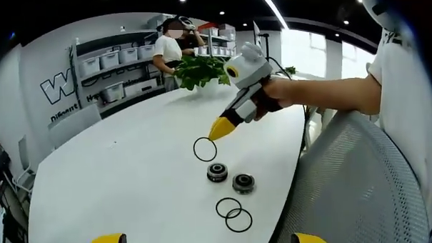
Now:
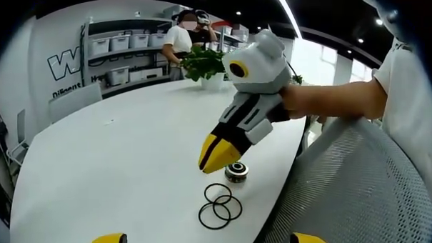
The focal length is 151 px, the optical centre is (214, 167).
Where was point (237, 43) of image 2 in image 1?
[225, 43]
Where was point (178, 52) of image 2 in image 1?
[169, 61]
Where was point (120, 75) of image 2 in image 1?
[115, 91]
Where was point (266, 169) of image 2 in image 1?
[271, 175]
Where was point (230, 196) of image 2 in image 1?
[241, 209]
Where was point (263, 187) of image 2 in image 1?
[270, 195]
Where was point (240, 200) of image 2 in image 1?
[250, 211]
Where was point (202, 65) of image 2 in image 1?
[195, 73]
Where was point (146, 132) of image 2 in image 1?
[151, 152]
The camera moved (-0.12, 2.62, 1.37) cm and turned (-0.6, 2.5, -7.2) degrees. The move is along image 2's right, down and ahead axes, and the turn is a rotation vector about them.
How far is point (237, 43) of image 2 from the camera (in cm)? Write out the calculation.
Same point in image 1: (225, 43)
Lens distortion: too large to triangulate
Depth: about 348.8 cm
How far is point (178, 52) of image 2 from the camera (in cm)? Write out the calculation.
Same point in image 1: (169, 61)
Lens distortion: too large to triangulate
Depth: about 132.3 cm
